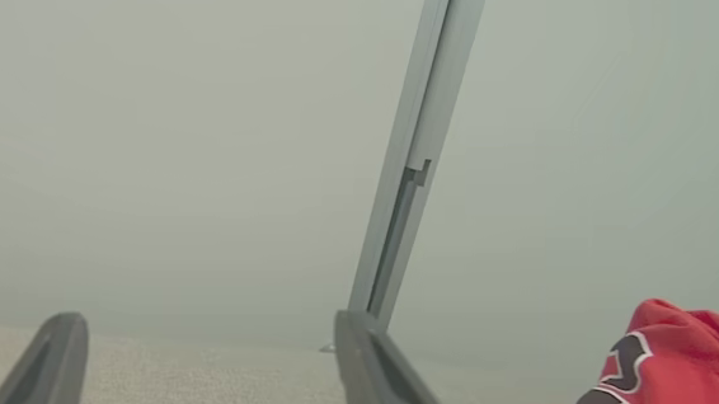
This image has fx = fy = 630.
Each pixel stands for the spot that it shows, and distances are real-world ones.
the spot at pixel (102, 173)–the spot at pixel (371, 366) distance = 650 mm.
farther from viewpoint the spot at pixel (405, 236) vs the spot at pixel (371, 366) = The spot at pixel (405, 236).
estimated depth of the spot at pixel (567, 150) = 875 mm.
closer one (the spot at pixel (183, 4), the spot at pixel (360, 339)) = The spot at pixel (360, 339).
the spot at pixel (102, 173) distance from lens = 669 mm.
the spot at pixel (100, 160) camera range = 665 mm.
est. distance the spot at pixel (183, 4) to the spot at pixel (360, 339) = 632 mm.
